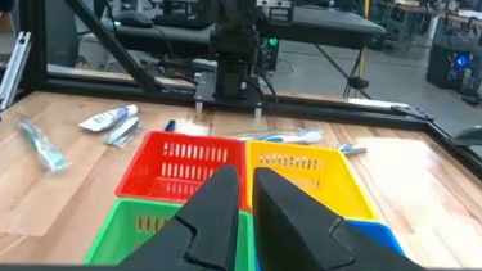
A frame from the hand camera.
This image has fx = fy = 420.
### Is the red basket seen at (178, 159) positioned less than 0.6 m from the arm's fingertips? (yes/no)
Yes

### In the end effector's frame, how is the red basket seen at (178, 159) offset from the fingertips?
0.054 m left, 0.171 m down and 0.343 m forward

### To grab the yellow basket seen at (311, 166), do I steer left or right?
right

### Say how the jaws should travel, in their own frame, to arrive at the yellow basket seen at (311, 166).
0.103 m right, 0.179 m down and 0.342 m forward

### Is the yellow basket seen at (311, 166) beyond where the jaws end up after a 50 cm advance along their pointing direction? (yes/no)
No

